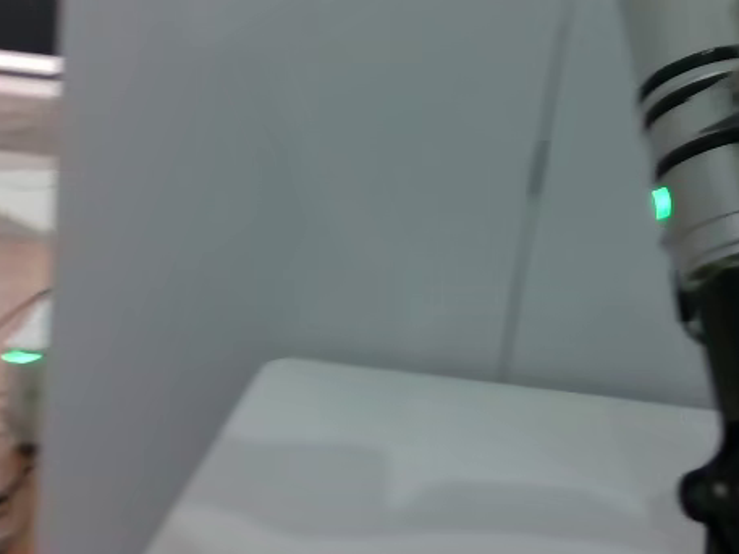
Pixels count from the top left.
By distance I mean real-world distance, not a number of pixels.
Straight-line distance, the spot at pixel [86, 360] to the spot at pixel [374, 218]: 0.275m.
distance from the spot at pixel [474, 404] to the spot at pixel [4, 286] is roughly 2.338m
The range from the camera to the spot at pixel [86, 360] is 0.854m.
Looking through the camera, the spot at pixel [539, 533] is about 0.587m away.
